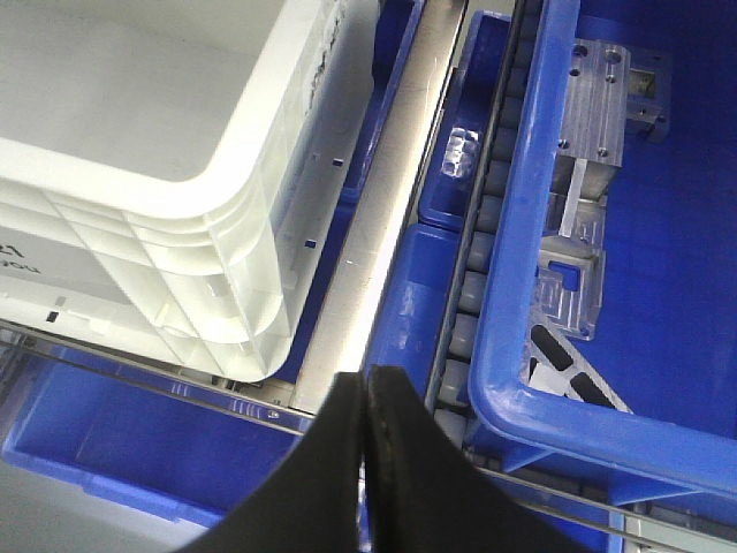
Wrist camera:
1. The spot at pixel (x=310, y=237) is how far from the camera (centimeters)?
Approximately 42 centimeters
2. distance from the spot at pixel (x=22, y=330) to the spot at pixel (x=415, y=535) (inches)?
Approximately 15 inches
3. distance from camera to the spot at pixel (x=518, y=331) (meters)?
Approximately 0.24 meters
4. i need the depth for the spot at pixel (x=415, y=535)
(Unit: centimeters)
Approximately 6 centimeters
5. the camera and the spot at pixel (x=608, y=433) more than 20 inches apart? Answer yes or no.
No
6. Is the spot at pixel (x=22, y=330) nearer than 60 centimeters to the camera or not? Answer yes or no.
Yes
